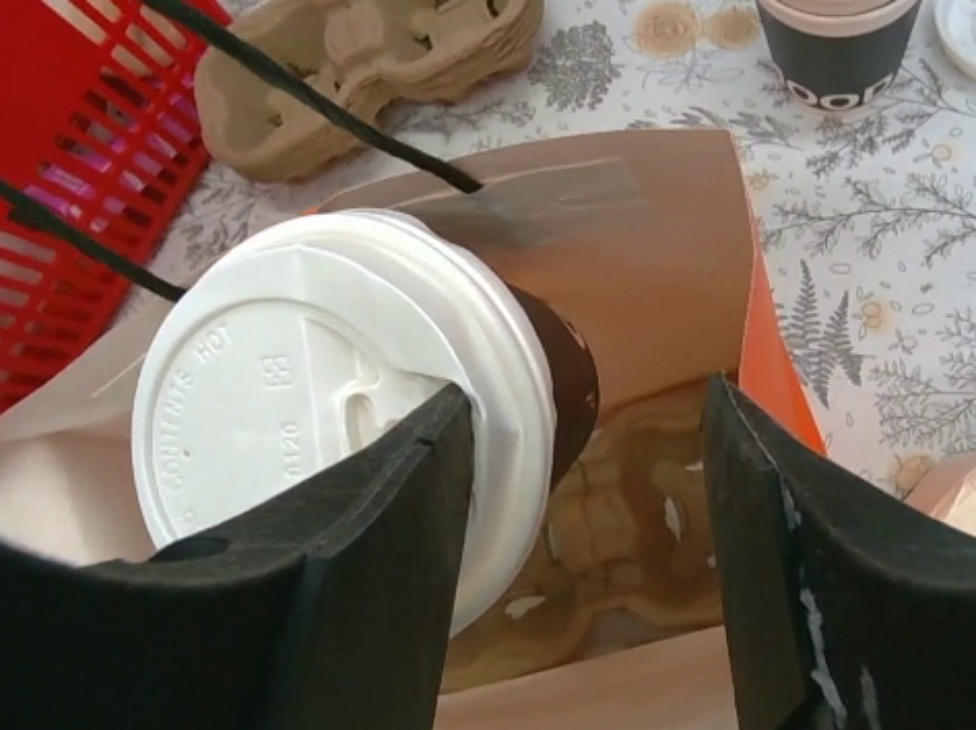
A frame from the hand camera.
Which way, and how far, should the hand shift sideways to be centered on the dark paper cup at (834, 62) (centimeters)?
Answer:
Maybe 11.4 cm right.
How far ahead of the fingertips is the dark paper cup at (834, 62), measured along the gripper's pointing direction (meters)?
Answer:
Something like 0.251 m.
